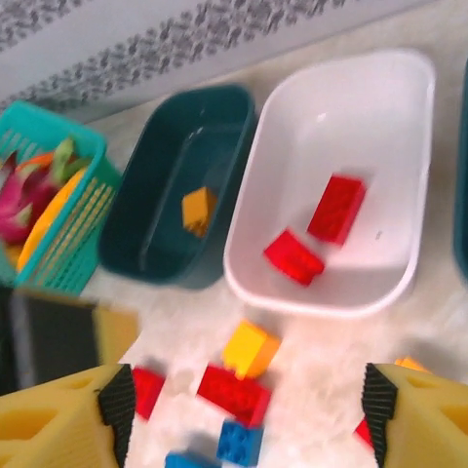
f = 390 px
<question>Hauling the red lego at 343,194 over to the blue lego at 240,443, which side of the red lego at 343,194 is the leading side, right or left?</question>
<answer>left</answer>
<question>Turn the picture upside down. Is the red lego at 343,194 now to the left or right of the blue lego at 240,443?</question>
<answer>left</answer>
